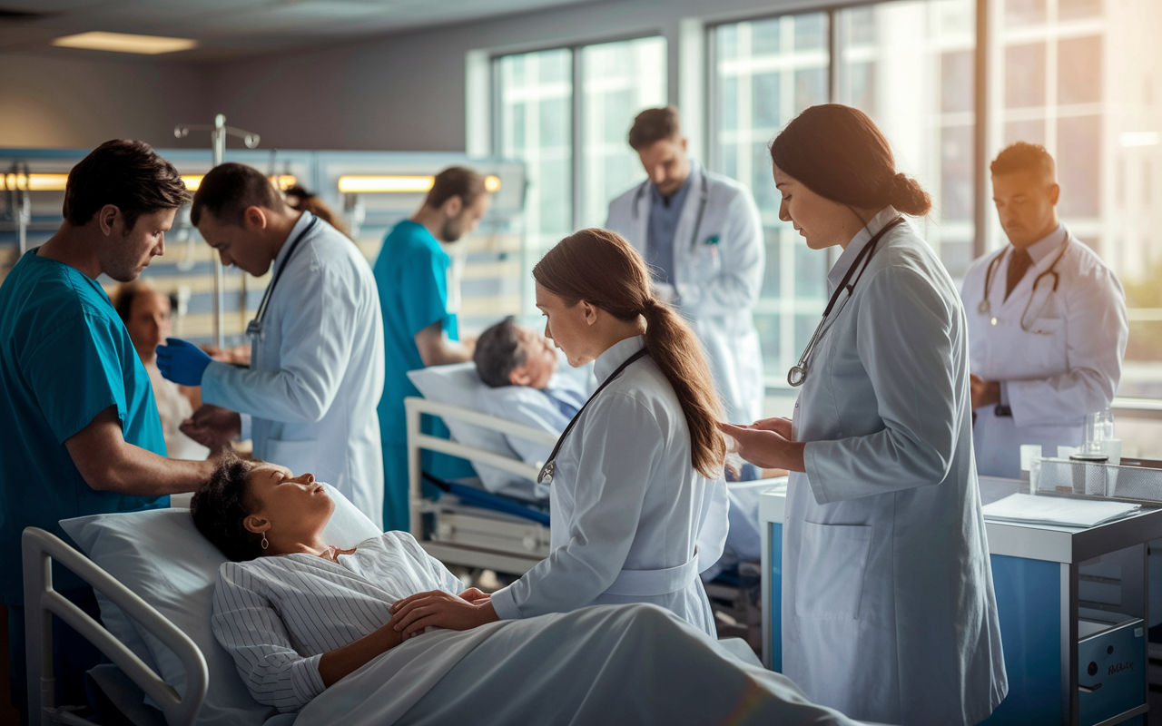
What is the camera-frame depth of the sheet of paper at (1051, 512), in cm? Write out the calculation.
Edge pixels: (984, 504), (1123, 516)
True size across the view ≈ 29.1 cm
Size in pixels = √((1123 − 984)² + (516 − 504)²) = 140 px
Focal length ≈ 1020 px
Depth = focal length × true size ÷ size in pixels = 1020 × 29.1 ÷ 140 = 212.0 cm
